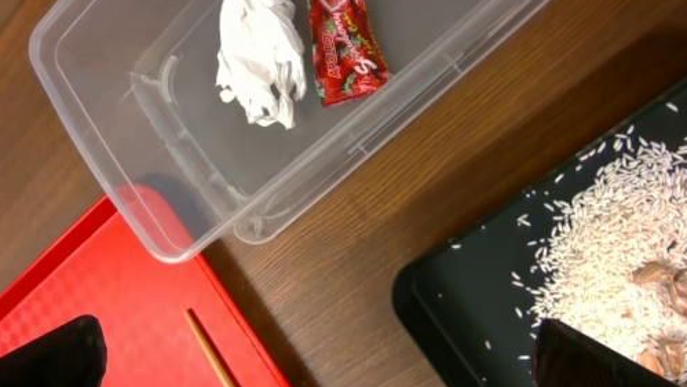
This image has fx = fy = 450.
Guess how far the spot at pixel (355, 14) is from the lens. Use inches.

That's 12.0 in.

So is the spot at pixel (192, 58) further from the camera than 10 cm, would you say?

yes

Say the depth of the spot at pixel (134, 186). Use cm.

The spot at pixel (134, 186) sits about 27.3 cm away.

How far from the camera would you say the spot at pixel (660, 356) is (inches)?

The depth is 11.1 in.

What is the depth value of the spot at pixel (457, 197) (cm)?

Close to 31.3 cm.

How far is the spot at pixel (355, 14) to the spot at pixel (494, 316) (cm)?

It's about 22.5 cm.

